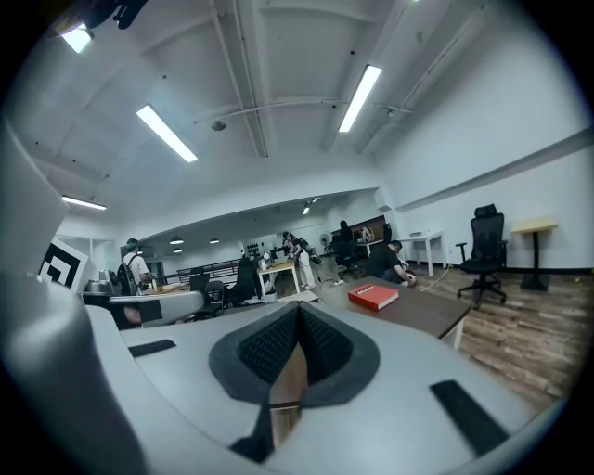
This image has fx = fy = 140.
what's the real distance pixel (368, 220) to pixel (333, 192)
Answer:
Estimated: 6.5 ft.
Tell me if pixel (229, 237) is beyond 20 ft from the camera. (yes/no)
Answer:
no
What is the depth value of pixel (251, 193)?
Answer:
It's about 9.5 ft away.
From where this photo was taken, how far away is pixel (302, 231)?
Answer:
Somewhere near 17.0 ft.
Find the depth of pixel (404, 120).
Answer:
Looks like 6.2 ft.
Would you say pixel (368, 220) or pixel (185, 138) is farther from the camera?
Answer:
Pixel (368, 220).
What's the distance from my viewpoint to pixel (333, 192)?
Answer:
Depth: 9.9 ft.
